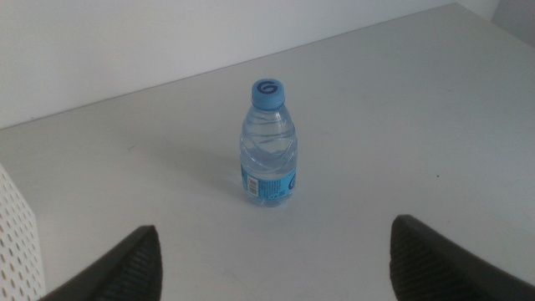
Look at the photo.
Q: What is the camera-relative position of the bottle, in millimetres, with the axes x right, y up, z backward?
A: [2, 11, -383]
